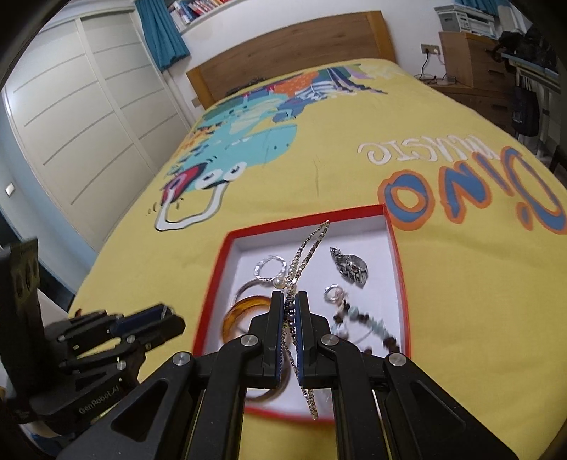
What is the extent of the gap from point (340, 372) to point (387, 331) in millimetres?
133

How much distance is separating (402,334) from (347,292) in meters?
0.07

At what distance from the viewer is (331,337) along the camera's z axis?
0.08 meters

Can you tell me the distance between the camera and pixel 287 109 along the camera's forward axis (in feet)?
2.56

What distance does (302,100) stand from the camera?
0.83 meters

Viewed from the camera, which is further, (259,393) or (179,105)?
(179,105)

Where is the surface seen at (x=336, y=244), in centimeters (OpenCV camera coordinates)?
(5.6, 0.3, 24.9)

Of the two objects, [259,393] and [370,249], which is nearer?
[259,393]

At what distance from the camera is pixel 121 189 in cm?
103.1

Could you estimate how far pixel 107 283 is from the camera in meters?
0.43

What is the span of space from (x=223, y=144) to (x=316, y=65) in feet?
3.56

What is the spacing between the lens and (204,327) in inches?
8.52

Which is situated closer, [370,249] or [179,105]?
[370,249]

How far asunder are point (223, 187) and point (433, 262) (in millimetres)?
415

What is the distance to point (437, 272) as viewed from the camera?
184 millimetres

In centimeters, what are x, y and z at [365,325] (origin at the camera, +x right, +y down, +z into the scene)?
(7.0, 7.7, 18.0)

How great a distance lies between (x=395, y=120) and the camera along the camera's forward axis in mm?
441
